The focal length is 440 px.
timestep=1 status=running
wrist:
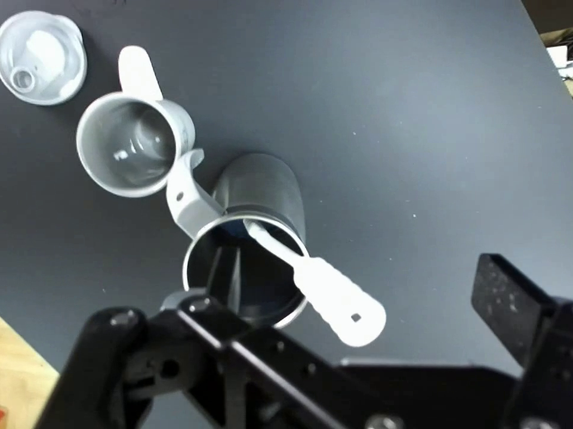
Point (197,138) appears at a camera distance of 483 mm.
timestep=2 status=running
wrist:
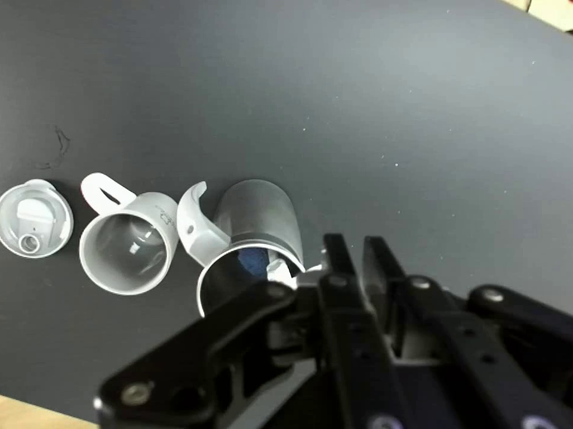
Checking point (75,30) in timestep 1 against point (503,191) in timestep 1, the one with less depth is point (75,30) in timestep 1.
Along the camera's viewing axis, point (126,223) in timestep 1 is 508 mm out.
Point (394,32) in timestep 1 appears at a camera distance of 460 mm.
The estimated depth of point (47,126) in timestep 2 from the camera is 495 mm.
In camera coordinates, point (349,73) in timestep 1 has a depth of 470 mm.
